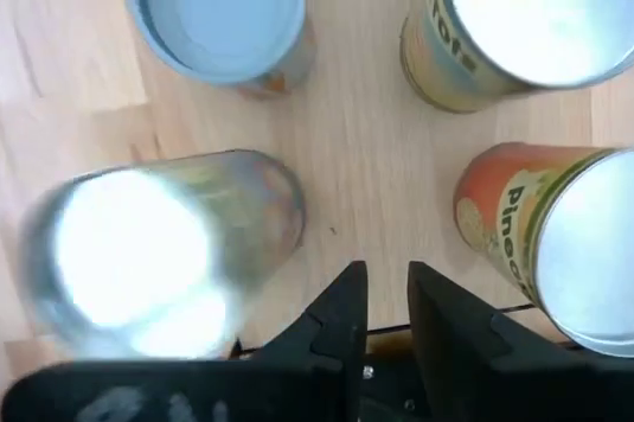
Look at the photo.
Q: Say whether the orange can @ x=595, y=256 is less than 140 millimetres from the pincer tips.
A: Yes.
